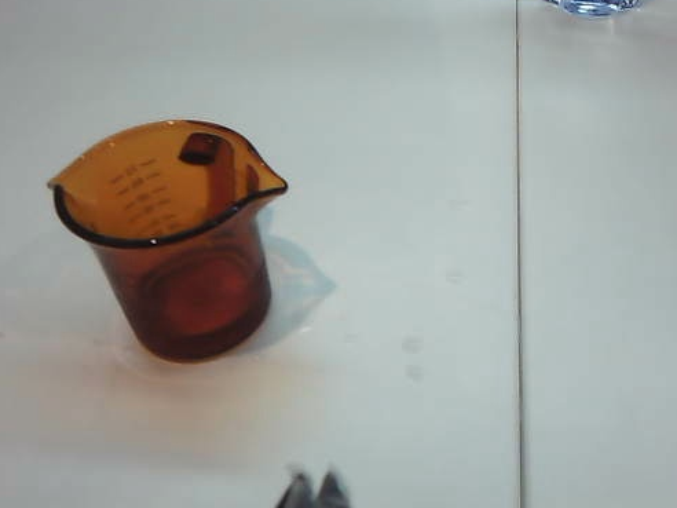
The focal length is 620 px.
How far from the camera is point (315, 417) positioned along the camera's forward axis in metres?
0.200

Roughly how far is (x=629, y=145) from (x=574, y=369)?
0.135 metres

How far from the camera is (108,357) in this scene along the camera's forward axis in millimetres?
221

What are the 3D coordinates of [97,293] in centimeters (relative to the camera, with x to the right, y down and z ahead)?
(-9.0, 1.5, 24.2)

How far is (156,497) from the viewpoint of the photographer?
0.186 metres

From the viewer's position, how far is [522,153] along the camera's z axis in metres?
0.287

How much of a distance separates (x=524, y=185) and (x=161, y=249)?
0.166 meters

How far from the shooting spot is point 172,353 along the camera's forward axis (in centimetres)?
21.5

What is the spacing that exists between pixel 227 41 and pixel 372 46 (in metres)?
0.086

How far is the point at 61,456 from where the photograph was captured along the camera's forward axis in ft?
0.648

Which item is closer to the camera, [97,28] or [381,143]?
[381,143]

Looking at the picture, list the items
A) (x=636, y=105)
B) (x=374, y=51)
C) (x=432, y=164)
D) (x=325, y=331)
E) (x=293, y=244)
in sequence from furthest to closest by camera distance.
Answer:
(x=374, y=51)
(x=636, y=105)
(x=432, y=164)
(x=293, y=244)
(x=325, y=331)

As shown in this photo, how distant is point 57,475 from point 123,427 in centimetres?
2.2

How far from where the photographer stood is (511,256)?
24.2 centimetres

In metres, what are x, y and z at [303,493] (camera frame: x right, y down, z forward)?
(-0.010, 0.069, 0.183)

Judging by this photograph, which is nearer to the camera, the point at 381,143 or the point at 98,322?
the point at 98,322

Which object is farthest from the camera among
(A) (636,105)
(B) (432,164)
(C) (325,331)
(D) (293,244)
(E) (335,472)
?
(A) (636,105)

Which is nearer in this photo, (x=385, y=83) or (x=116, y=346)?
(x=116, y=346)

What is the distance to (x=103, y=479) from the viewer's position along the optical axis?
0.191m

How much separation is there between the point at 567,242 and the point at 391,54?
0.169 m

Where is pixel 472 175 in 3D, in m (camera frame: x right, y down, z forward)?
(0.060, -0.035, 0.278)

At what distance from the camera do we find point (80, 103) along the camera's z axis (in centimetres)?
33.6

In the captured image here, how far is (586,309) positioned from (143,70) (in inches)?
10.61
